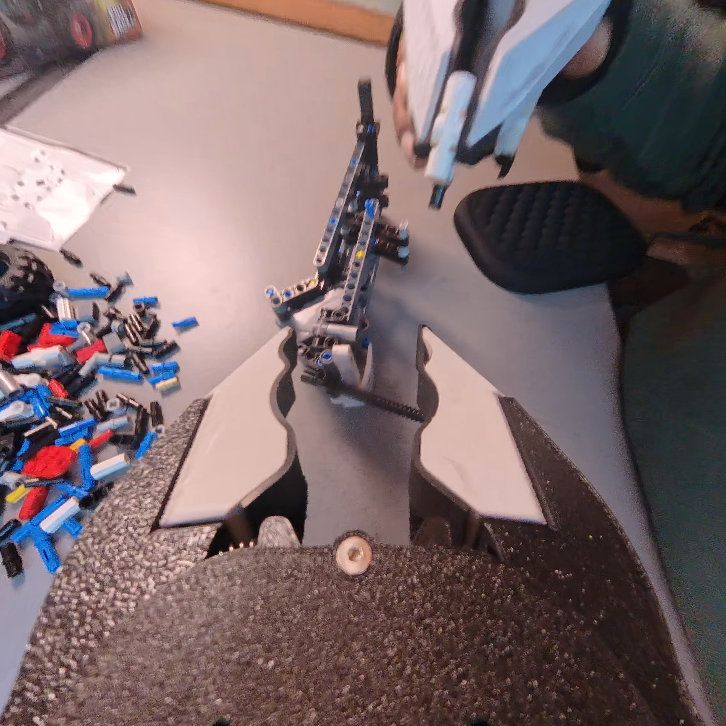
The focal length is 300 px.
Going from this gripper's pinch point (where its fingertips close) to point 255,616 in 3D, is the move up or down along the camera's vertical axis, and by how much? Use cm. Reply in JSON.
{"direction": "down", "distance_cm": 5.2}

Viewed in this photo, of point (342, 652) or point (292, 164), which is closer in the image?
point (342, 652)

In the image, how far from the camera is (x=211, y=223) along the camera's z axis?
0.861ft

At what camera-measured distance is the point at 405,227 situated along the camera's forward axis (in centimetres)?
19.5

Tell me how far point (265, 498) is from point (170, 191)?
314mm

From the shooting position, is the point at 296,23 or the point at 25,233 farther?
the point at 296,23

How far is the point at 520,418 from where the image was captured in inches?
3.37

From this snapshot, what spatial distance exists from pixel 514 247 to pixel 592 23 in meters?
0.184

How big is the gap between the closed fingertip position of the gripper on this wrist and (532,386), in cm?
15.4

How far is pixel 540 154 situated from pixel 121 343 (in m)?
0.485

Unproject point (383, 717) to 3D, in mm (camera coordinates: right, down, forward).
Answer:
(3, 43, 37)

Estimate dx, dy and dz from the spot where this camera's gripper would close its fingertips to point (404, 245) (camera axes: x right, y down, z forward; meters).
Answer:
(0.027, -0.062, 0.046)

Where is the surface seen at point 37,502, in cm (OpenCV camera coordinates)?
(-16.8, 7.2, 15.7)

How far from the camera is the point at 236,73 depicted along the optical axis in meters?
0.370

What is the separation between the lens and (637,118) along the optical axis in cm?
23.1

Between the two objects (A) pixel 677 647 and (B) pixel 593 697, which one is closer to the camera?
(B) pixel 593 697

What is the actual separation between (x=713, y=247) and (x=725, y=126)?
1.899 meters

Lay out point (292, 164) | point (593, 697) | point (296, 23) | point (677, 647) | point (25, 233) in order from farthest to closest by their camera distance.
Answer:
point (296, 23) > point (292, 164) > point (25, 233) > point (677, 647) > point (593, 697)

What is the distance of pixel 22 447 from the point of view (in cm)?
16.8

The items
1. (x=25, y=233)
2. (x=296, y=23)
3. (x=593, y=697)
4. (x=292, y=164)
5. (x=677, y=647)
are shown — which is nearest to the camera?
(x=593, y=697)

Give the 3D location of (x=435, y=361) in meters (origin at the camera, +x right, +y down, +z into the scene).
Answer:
(0.026, 0.000, 0.110)

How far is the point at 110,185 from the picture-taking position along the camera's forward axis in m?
0.265

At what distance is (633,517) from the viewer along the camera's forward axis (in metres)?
0.196

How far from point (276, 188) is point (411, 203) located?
0.133 m

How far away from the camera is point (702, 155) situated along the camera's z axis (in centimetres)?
25.1

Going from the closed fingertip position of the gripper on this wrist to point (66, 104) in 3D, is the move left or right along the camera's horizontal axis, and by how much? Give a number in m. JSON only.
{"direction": "left", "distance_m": 0.298}

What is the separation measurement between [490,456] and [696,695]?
224 mm
